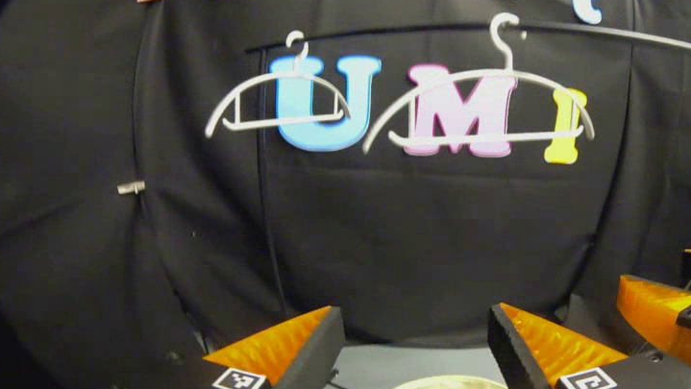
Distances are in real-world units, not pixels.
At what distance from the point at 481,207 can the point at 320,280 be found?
63.8 centimetres

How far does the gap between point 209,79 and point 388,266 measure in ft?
3.029

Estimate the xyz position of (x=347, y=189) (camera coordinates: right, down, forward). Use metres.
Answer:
(0.005, -0.017, 0.952)

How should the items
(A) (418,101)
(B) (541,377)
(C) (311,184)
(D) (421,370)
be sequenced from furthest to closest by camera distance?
1. (D) (421,370)
2. (C) (311,184)
3. (A) (418,101)
4. (B) (541,377)

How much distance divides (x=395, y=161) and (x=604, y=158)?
2.733 ft

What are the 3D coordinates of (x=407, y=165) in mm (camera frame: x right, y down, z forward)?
(185, -99, 911)

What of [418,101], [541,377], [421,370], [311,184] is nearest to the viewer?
[541,377]

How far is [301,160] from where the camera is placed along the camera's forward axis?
0.934 metres

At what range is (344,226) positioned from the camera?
0.994 m

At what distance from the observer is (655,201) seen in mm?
727

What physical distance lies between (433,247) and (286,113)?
0.684 meters

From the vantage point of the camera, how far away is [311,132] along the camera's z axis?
2.975 ft

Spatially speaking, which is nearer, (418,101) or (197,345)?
(418,101)

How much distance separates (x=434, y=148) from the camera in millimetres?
883

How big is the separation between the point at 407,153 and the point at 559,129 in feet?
1.823

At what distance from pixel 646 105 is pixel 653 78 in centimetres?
13.8

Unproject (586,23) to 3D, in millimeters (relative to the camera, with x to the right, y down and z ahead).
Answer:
(851, -725, 698)

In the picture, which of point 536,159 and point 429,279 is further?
point 429,279

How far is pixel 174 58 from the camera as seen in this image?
0.816 meters

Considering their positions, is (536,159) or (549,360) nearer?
(549,360)

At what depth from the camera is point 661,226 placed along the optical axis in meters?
0.682

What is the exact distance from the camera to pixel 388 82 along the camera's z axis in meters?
0.843

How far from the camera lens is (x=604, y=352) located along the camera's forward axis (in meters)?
0.065
